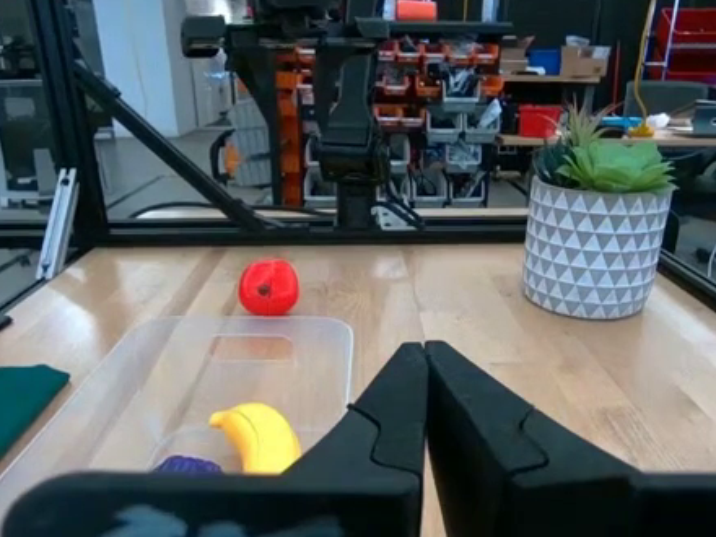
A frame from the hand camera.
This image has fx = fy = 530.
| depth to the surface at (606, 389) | 15.6 in. |
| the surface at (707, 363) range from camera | 16.9 in. |
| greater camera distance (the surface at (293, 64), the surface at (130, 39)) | The surface at (130, 39). |
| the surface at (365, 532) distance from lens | 1.4 in. |
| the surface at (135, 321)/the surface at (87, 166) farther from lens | The surface at (87, 166). |
